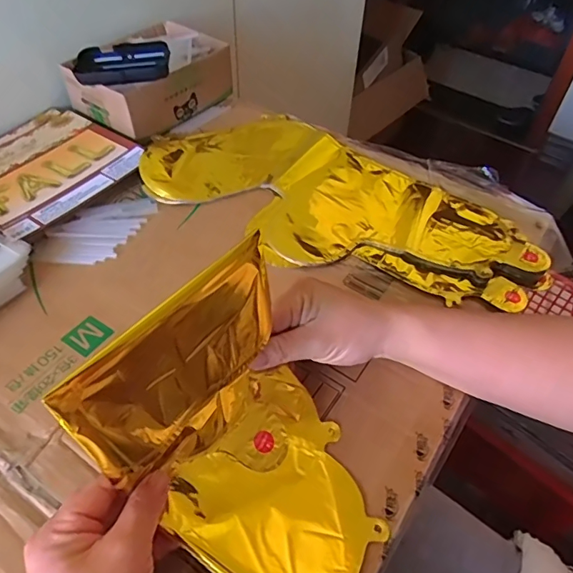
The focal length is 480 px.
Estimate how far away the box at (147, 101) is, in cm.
63.4
